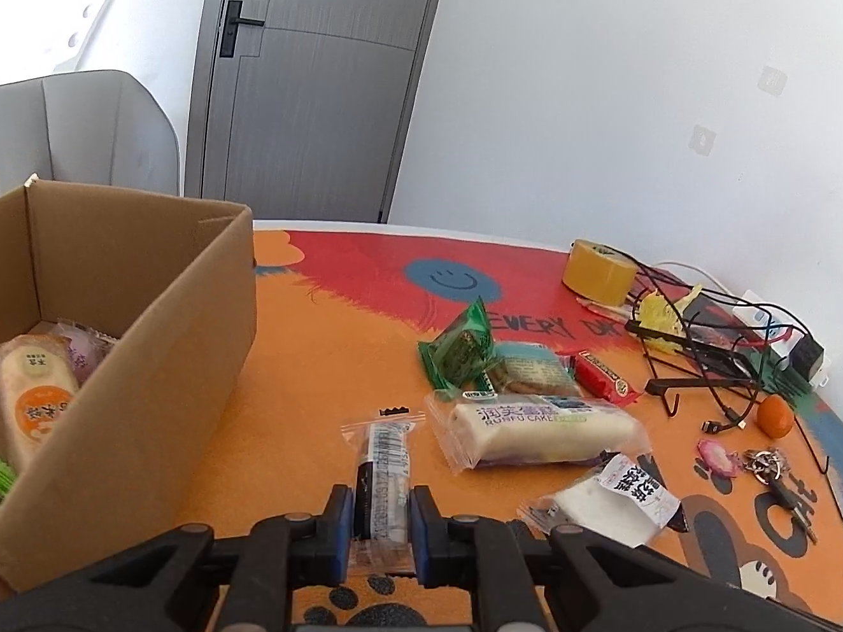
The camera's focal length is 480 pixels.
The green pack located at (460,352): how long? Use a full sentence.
The span of the green pack located at (460,352) along its longest direction is 51 millimetres.
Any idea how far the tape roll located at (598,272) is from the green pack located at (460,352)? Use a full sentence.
The Euclidean distance from the tape roll located at (598,272) to the green pack located at (460,352) measures 278 millimetres.
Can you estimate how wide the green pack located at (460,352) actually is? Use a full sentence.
For the green pack located at (460,352), the width is 35 millimetres.
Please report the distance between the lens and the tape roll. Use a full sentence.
Measured from the camera, the tape roll is 465 millimetres away.
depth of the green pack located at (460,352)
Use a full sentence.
Looking through the camera, the green pack located at (460,352) is about 286 millimetres away.
